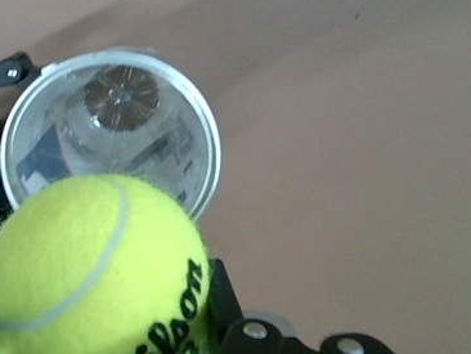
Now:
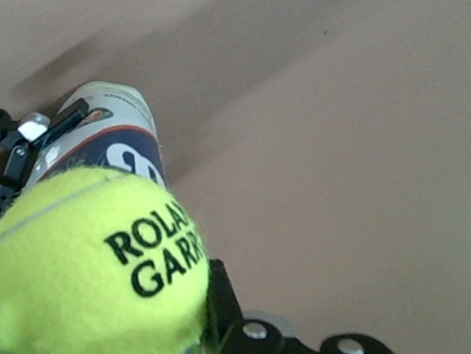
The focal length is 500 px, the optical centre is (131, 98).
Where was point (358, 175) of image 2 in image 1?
[381, 172]
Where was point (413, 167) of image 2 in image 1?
[439, 167]
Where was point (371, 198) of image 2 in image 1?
[393, 198]
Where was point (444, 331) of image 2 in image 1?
out of view
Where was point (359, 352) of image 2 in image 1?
on the gripper
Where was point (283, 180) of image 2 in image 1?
[303, 171]
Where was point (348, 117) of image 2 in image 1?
[373, 107]
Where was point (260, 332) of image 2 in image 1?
on the gripper
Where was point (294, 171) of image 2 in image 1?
[314, 162]
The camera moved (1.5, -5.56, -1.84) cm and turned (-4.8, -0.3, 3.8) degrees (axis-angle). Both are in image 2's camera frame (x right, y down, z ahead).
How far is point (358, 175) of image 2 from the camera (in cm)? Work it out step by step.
In image 1: (381, 172)
Lens distortion: small
With the camera's turn undone = (381, 172) rotated by (4.8, 0.3, -3.8) degrees = (385, 113)
Shift in y = 113 - 175 = -62 px
Pixels from centre = 113 - 98 = 15 px
Depth = (focal length * move down - pixels from centre * move ahead) / shift = (500 * (-5.56) - 15 * (-1.84)) / (-62) = (-2780 - (-27.6)) / (-62) = -2752.4 / (-62) = 44.4 cm
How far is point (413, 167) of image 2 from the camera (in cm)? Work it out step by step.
In image 1: (439, 167)
Lens distortion: small
With the camera's turn undone = (439, 167) rotated by (4.8, 0.3, -3.8) degrees = (443, 104)
Shift in y = 104 - 167 = -63 px
Pixels from centre = 104 - 98 = 6 px
Depth = (focal length * move down - pixels from centre * move ahead) / shift = (500 * (-5.56) - 6 * (-1.84)) / (-63) = (-2780 - (-11.04)) / (-63) = -2768.96 / (-63) = 44.0 cm
